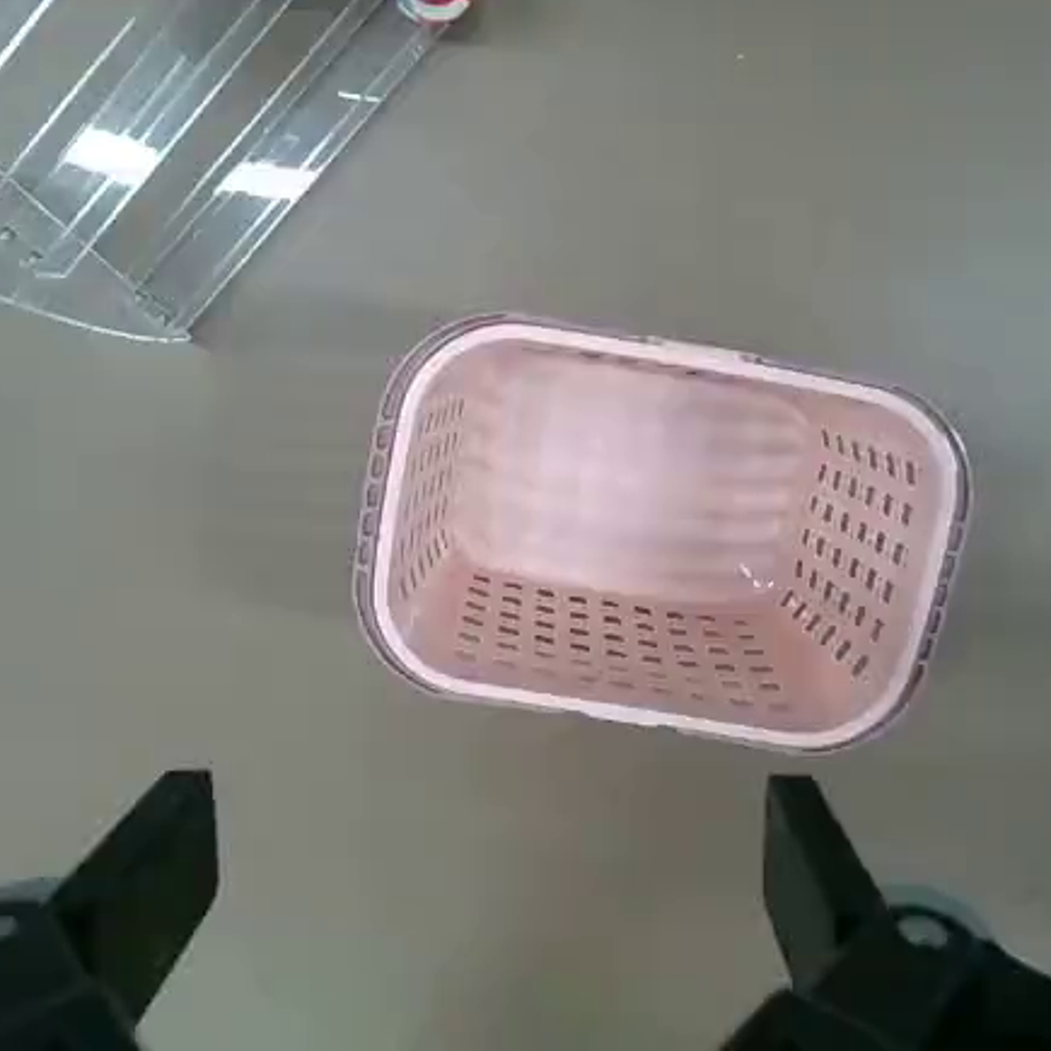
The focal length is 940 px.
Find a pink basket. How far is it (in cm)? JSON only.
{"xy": [619, 530], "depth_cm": 64.4}
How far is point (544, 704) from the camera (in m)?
0.493
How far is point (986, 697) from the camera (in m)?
0.677
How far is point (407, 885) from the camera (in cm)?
69.8
